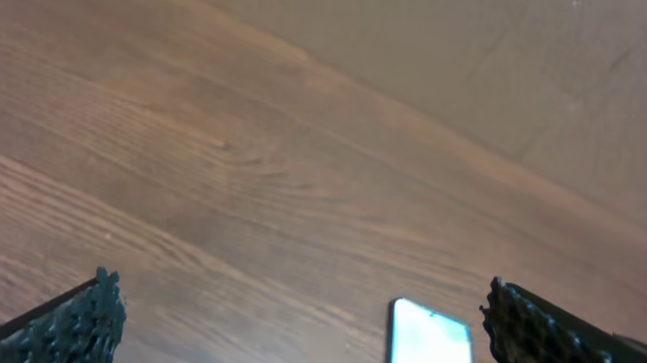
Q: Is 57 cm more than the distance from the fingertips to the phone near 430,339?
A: yes
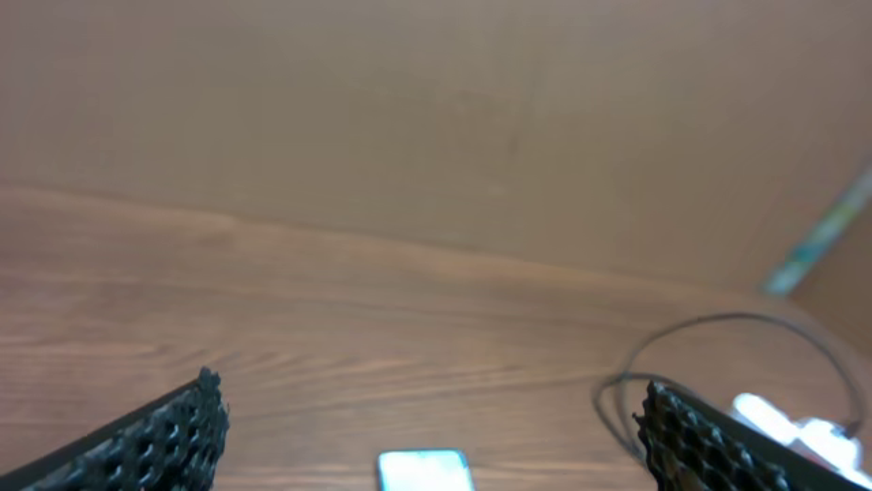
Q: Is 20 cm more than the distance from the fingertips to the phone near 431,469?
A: no
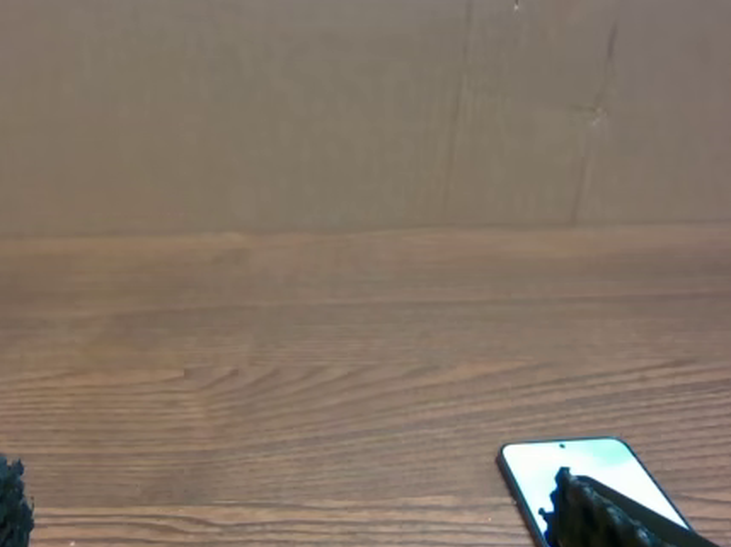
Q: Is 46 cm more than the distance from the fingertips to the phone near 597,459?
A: yes
